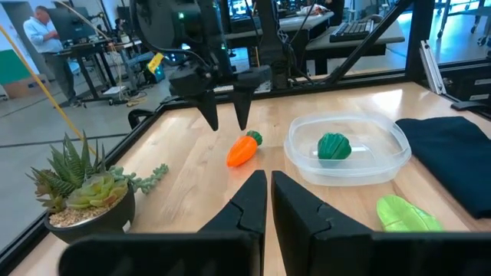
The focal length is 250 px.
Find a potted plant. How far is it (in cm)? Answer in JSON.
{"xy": [89, 203], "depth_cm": 29.3}
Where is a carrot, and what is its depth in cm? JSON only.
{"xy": [244, 148], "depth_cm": 43.8}
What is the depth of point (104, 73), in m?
4.522
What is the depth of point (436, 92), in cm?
58.5
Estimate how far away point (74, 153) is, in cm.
32.6
